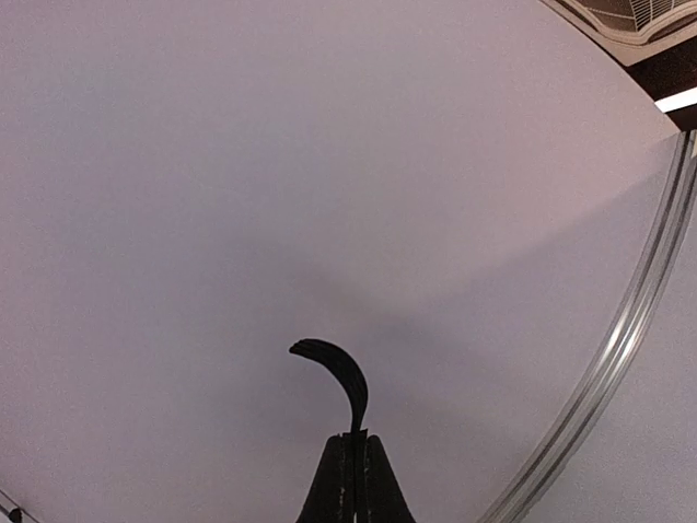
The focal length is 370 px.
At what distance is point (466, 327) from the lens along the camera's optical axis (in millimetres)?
326

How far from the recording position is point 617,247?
32.4 cm

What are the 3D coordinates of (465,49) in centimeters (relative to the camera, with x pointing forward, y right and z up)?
(29.5, 10.8, 19.5)

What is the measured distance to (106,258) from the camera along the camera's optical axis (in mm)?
316

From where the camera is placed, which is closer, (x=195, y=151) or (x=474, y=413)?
(x=195, y=151)

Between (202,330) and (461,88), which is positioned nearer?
(461,88)

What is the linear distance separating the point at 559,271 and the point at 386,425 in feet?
0.734

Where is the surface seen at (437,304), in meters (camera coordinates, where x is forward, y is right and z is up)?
(0.323, 0.078, -0.038)

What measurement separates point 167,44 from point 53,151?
0.172 m

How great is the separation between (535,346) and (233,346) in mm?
290

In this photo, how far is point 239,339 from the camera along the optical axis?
1.062 feet

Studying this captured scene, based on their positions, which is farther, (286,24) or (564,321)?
(564,321)

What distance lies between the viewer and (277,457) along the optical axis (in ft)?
1.106

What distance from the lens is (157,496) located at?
0.343 m

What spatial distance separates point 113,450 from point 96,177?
30.5cm

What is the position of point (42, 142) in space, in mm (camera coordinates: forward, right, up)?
(303, -341, 131)

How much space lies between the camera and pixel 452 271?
12.60 inches

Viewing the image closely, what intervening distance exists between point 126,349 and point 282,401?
0.168 meters

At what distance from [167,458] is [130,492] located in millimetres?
97

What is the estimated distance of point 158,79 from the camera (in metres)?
0.295

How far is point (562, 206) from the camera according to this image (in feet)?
1.038
